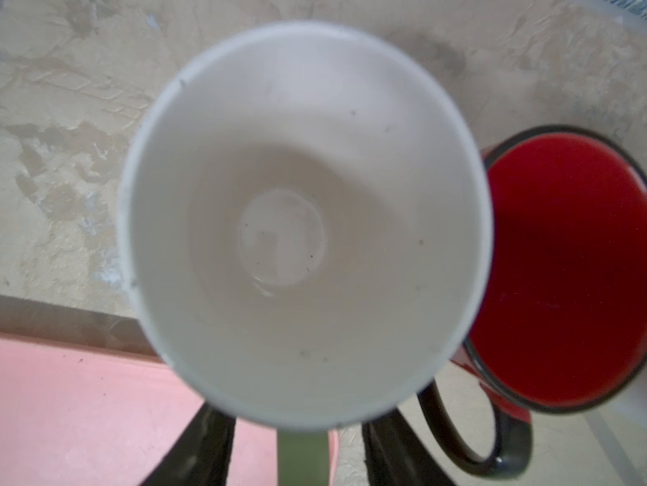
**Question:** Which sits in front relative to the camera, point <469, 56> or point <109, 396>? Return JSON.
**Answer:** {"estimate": "point <109, 396>"}

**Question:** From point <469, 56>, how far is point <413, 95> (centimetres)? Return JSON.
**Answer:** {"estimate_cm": 16.7}

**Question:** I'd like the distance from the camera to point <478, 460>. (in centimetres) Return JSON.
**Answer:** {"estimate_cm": 11.2}

